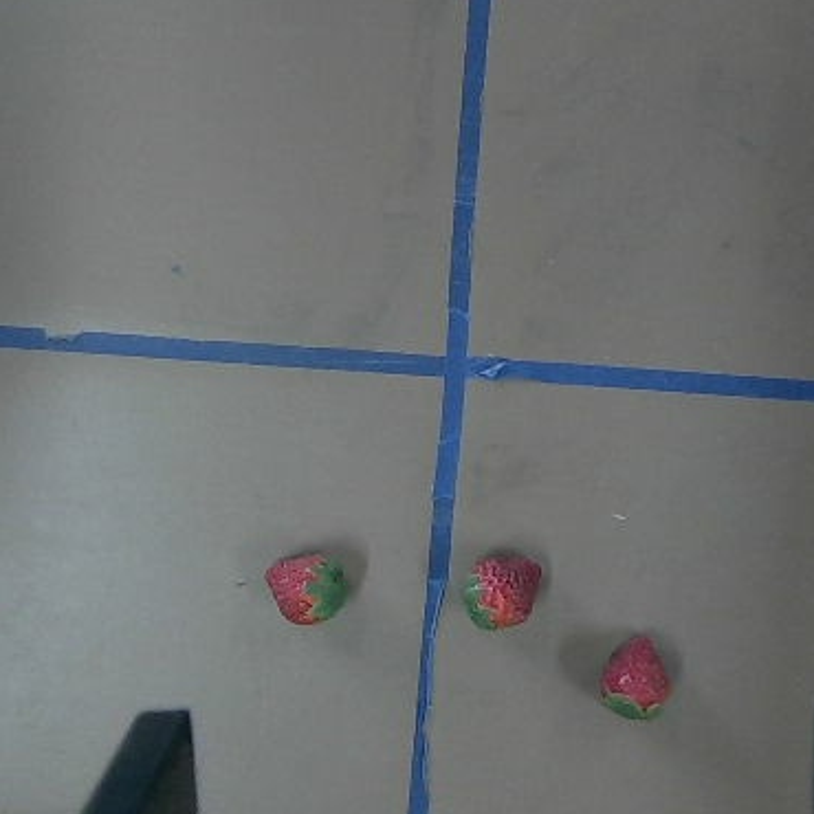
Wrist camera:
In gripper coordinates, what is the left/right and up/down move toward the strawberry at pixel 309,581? left by 65mm / down by 70mm
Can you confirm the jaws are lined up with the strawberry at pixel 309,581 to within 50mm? no
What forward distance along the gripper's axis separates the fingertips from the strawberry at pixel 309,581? 285mm
